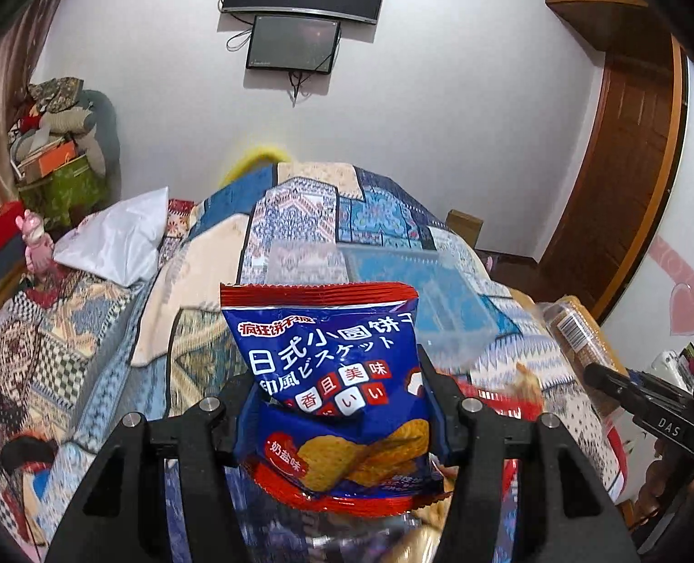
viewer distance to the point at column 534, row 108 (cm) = 124.5
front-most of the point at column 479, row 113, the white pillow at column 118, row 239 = white pillow at column 118, row 239
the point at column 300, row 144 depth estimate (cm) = 129.4
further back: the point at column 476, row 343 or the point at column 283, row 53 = point at column 283, row 53
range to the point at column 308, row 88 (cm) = 111.9
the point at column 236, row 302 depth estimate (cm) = 10.0
